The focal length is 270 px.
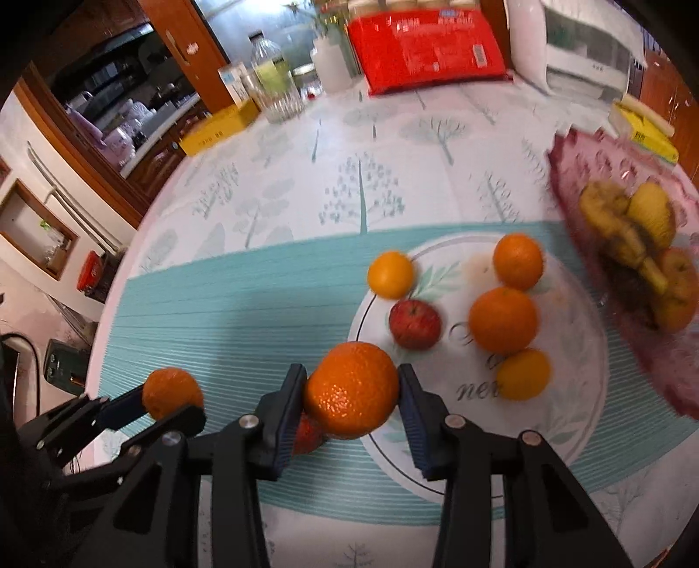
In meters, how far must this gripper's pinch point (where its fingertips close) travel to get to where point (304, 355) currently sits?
0.078

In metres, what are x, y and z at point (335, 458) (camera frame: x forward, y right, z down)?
(0.159, -0.010, 0.108)

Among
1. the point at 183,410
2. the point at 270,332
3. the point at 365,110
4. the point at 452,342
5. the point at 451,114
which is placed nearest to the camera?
the point at 183,410

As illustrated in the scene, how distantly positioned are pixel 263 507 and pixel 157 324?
0.242 m

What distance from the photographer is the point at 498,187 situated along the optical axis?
0.718 feet

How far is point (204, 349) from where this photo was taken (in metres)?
0.227

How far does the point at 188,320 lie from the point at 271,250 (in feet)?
0.394

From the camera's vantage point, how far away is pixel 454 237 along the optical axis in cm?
20.8

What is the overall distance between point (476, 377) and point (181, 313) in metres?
0.294

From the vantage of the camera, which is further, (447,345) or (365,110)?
(365,110)

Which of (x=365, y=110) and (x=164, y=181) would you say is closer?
(x=365, y=110)

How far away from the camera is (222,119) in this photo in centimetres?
43.0

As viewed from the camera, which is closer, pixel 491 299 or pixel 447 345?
pixel 491 299

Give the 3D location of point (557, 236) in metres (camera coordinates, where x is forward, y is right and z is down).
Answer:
(0.181, 0.185, -0.058)

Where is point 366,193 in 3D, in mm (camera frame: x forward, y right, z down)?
(257, 17, -110)

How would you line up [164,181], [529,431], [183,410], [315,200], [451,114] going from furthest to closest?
1. [164,181]
2. [451,114]
3. [315,200]
4. [183,410]
5. [529,431]

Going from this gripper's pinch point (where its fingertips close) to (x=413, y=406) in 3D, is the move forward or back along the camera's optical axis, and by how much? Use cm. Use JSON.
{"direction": "back", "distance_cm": 3.9}

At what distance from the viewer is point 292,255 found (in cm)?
24.5

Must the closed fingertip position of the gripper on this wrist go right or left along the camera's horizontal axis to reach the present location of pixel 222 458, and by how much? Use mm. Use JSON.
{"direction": "left", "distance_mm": 37}

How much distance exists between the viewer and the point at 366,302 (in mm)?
204

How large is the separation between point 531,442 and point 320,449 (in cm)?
14.1

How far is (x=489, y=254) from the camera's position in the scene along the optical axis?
0.193 m

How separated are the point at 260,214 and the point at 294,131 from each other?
0.201 metres

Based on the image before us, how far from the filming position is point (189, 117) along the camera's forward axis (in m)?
1.182

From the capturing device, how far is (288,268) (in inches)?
9.44

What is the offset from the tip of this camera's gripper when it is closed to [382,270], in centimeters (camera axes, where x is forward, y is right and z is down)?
(5.0, 2.1, -5.7)

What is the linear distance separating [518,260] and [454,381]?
92 mm
